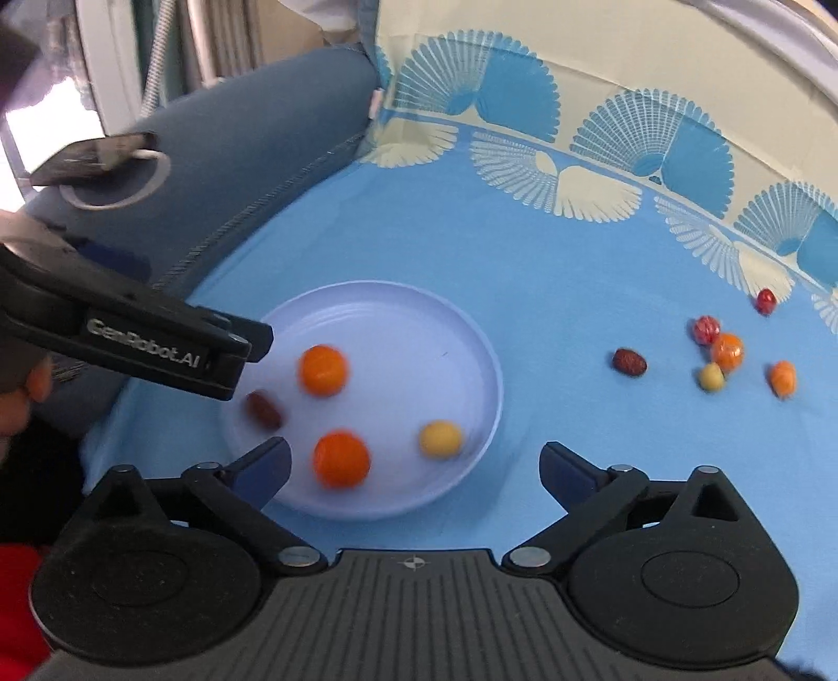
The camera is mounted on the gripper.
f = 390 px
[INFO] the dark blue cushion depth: 357 mm.
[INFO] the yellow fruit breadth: 29 mm.
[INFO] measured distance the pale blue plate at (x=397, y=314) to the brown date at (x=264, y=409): 134 mm.
